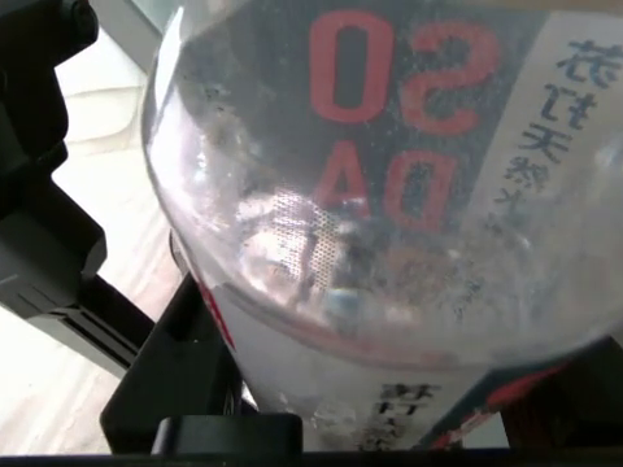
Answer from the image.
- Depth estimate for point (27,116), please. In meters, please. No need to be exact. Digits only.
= 0.21
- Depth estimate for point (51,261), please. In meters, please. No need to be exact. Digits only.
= 0.26
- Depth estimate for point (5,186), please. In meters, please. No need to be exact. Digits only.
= 0.22
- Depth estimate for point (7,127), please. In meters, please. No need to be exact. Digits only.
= 0.20
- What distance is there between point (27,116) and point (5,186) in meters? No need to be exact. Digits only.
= 0.04
